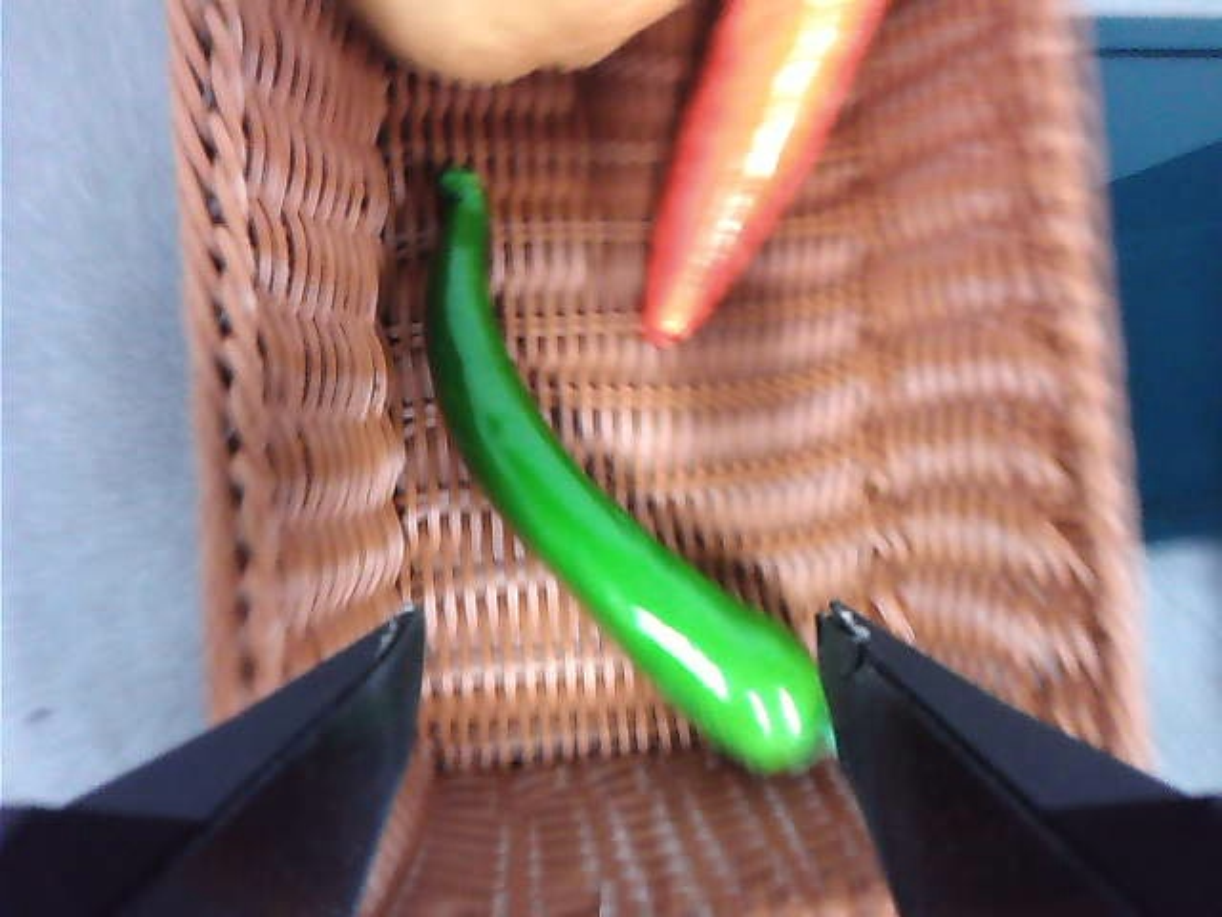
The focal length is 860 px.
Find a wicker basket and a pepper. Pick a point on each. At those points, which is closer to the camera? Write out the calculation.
Wicker basket: at (289, 480), depth ≈ 16.4 cm
Pepper: at (594, 526), depth ≈ 19.7 cm
Comparison: 16.4 < 19.7
Closer: wicker basket
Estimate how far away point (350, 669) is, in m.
0.107
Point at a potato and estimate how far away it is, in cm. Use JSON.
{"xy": [506, 29], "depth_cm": 18.6}
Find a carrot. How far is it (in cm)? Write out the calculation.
Pixel: (755, 161)
Edges: (681, 129), (801, 184)
Apparent span = √((801 − 681)² + (184 − 129)²) = 132 px
Real span ≈ 3.3 cm
Depth = focal length × real span ÷ apparent span = 860 × 3.3 ÷ 132 = 21.5 cm
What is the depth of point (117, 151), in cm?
21.4
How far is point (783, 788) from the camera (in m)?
0.207
